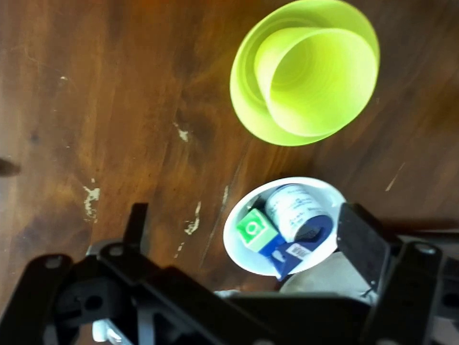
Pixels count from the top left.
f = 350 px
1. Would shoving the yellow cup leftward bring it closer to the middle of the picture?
yes
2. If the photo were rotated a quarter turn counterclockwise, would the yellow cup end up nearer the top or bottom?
top
